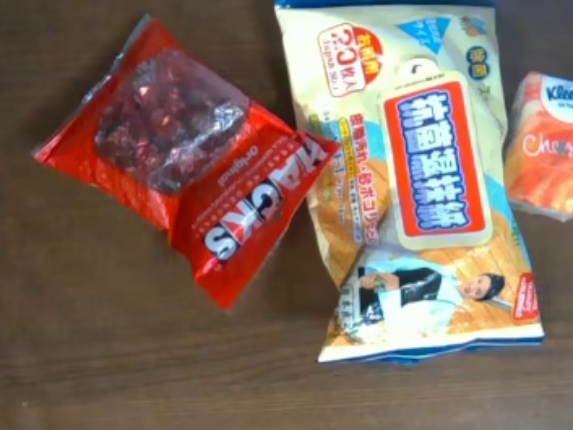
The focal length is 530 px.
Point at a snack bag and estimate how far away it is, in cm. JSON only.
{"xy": [392, 51], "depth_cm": 29.7}
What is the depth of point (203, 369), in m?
0.34
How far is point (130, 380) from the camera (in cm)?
33.6
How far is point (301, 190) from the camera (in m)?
0.29
